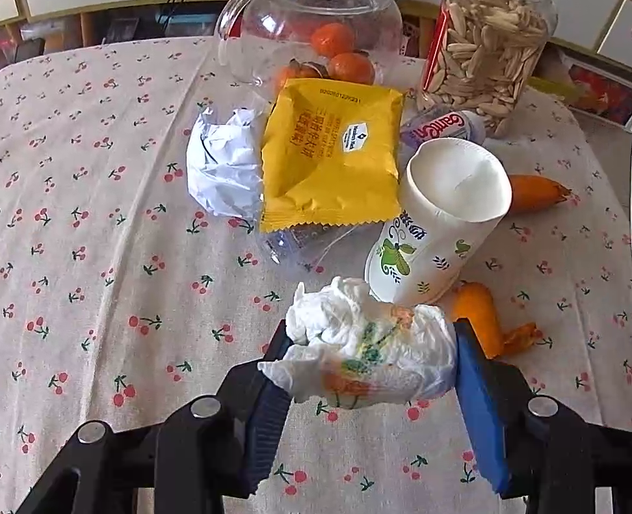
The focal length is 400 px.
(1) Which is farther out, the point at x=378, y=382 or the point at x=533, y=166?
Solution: the point at x=533, y=166
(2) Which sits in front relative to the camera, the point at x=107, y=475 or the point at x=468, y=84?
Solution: the point at x=107, y=475
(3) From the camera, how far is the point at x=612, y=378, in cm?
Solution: roughly 20.3 cm
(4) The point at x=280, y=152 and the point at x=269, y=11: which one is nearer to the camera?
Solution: the point at x=280, y=152
